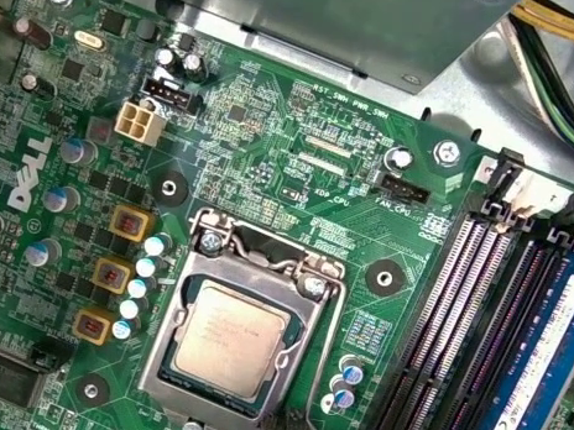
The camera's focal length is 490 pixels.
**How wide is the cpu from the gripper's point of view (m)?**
approximately 0.030 meters

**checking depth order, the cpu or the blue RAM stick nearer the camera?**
the blue RAM stick

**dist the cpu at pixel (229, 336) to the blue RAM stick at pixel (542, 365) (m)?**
approximately 0.091 meters

